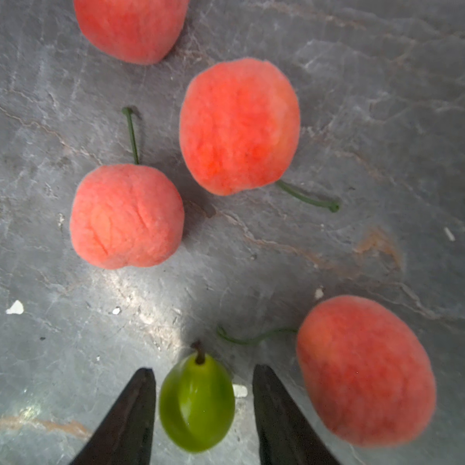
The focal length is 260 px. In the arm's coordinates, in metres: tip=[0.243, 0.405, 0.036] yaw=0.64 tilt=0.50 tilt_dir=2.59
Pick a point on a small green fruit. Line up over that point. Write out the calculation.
Small green fruit: at (196, 394)
Where the gripper would land: (200, 378)
Error right in the image ≈ -0.001 m
Error up in the image ≈ -0.004 m
Image right, in the arm's axes = (cos(yaw), sin(yaw)) = (cos(0.64), sin(0.64)) = (0.802, 0.597)
Image up, in the arm's axes = (-sin(yaw), cos(yaw)) = (-0.597, 0.802)
Move = error right × image right + error up × image up = -0.001 × (0.802, 0.597) + (-0.004) × (-0.597, 0.802) = (0.002, -0.004) m
New position = tip + move = (0.243, 0.405) + (0.002, -0.004) = (0.245, 0.401) m
Distance to move = √(0.002² + (-0.004)²) = 0.004 m
Lined up to begin with (within 0.02 m)? 0.004 < 0.02, so yes
